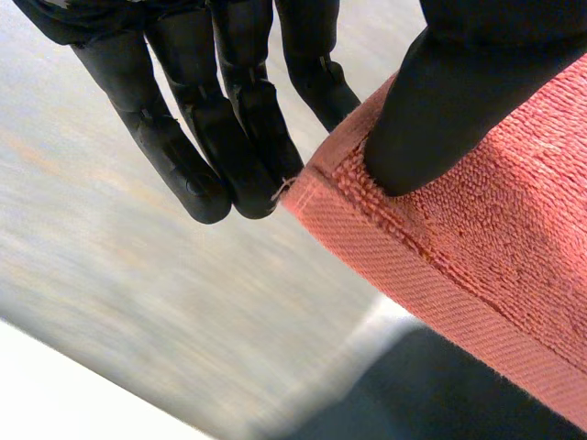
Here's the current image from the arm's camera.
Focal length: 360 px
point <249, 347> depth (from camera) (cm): 60.9
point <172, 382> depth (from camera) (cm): 59.1
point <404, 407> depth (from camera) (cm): 28.3
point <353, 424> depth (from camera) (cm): 29.9
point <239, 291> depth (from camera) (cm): 59.2
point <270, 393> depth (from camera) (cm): 62.9
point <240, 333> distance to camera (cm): 60.2
